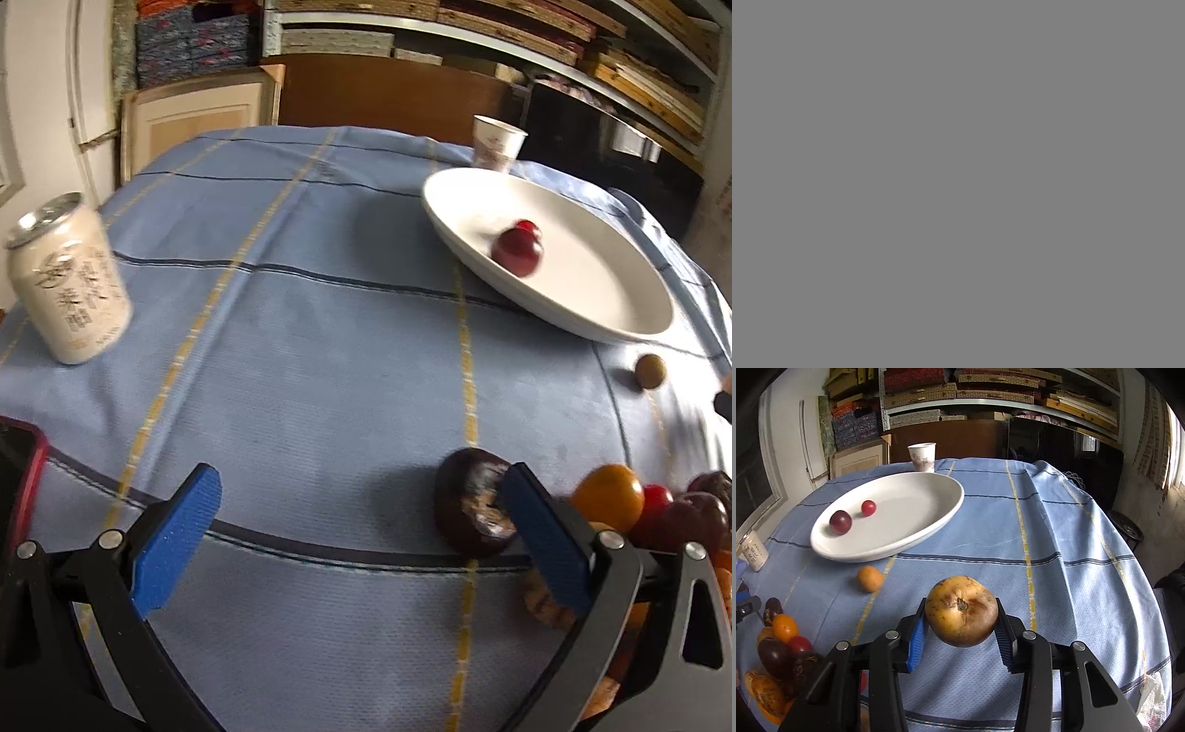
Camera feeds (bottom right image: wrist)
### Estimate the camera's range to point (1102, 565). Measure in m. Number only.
0.171

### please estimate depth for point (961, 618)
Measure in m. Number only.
0.090

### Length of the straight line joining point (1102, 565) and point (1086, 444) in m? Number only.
2.618

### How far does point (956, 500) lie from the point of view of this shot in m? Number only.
0.231

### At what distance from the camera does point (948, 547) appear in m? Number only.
0.208

